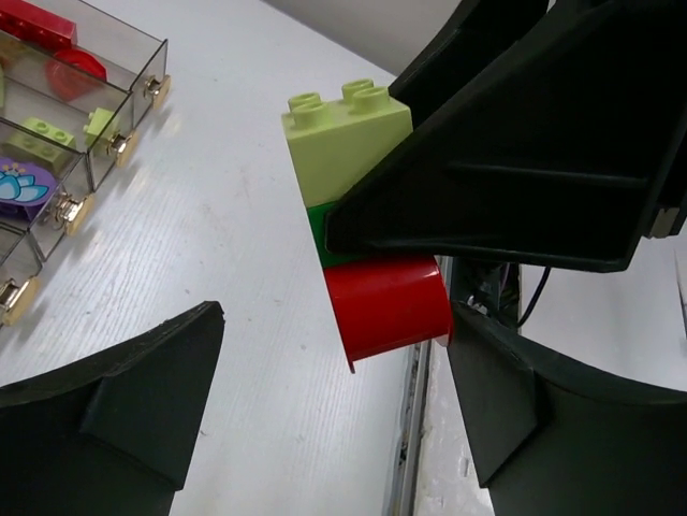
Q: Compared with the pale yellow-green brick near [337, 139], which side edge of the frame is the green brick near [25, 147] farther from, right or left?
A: right
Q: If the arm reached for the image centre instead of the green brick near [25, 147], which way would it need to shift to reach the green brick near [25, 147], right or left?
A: left
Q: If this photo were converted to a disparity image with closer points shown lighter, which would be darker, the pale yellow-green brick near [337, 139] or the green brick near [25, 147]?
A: the green brick
